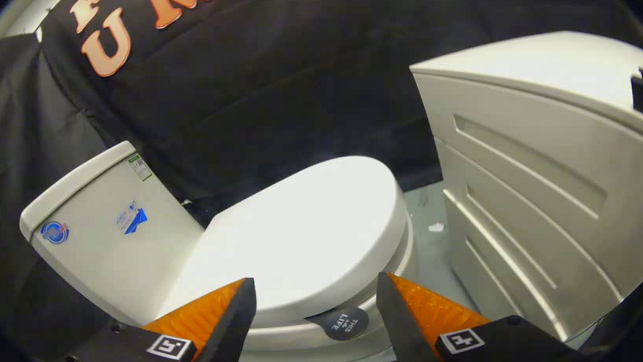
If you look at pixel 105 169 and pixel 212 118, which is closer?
pixel 105 169

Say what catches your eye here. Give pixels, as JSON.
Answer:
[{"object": "round dark sticker", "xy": [342, 324]}, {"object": "white cabinet", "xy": [544, 201]}]

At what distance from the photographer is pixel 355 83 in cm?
96.6

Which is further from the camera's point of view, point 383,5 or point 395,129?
point 395,129

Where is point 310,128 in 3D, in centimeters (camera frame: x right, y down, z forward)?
(-4.9, -26.4, 108.8)

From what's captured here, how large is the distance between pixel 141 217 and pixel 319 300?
0.494 metres

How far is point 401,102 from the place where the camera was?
1.005m

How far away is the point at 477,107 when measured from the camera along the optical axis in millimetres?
252

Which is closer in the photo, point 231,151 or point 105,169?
point 105,169

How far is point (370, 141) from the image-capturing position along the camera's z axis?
1124 mm

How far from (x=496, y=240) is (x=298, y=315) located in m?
0.320

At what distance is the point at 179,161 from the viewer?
121.2 cm

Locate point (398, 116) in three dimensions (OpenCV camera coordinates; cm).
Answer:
(34.1, -32.2, 104.4)

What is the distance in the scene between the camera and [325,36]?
2.765ft

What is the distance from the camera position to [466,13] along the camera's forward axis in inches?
28.53

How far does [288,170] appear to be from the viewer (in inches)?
48.38

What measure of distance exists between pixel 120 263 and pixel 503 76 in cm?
70.1

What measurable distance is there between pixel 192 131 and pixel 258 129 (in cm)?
34.4
